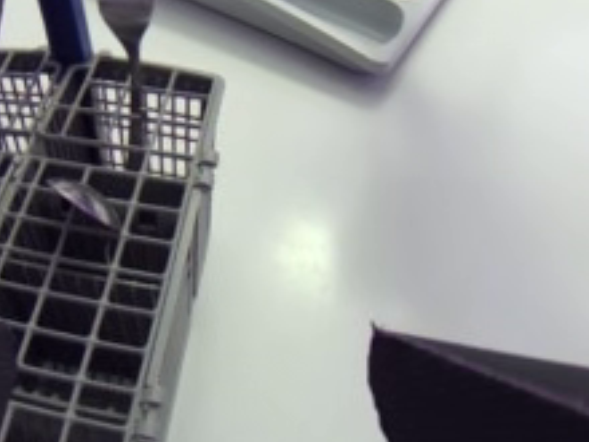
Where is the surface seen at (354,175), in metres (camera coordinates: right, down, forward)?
(0.041, -0.030, 0.405)

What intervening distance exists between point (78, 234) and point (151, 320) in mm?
43

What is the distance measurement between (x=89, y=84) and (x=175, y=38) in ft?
0.76

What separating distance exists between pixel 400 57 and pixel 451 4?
0.388ft

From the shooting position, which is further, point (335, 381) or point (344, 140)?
point (344, 140)

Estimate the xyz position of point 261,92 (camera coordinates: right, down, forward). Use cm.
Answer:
(-2.4, -9.5, 44.1)

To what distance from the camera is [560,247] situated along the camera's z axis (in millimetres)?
394

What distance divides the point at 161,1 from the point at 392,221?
0.28 metres

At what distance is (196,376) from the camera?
30.9 cm

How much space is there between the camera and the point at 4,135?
0.23 m

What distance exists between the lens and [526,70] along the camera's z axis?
1.659ft

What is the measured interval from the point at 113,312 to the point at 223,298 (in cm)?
14.4

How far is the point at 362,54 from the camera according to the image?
0.43m

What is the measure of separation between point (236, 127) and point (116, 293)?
232 mm

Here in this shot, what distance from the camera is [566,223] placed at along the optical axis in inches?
16.04

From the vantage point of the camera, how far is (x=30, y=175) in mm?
224

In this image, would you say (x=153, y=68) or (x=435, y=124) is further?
(x=435, y=124)

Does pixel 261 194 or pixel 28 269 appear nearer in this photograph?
pixel 28 269

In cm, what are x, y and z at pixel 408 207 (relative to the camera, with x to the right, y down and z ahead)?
(7.5, -0.8, 39.5)

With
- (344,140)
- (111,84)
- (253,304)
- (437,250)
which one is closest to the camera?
(111,84)

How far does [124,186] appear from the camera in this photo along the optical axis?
0.23 m

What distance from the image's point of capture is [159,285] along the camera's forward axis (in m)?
0.21

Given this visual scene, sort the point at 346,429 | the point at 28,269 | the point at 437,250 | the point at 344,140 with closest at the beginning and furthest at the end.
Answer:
1. the point at 28,269
2. the point at 346,429
3. the point at 437,250
4. the point at 344,140
